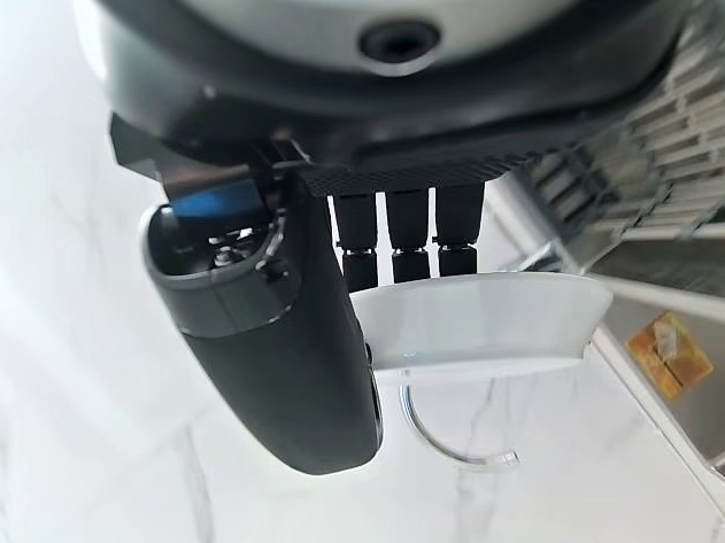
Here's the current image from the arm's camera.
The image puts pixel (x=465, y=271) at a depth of 15.0cm.
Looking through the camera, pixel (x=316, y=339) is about 6.0cm away.
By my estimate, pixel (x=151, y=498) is 61.4cm from the camera.
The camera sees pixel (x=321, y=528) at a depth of 60.3cm.
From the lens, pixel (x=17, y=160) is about 58.9cm away.
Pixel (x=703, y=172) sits 25.6cm from the camera.
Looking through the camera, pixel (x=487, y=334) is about 12.7cm away.
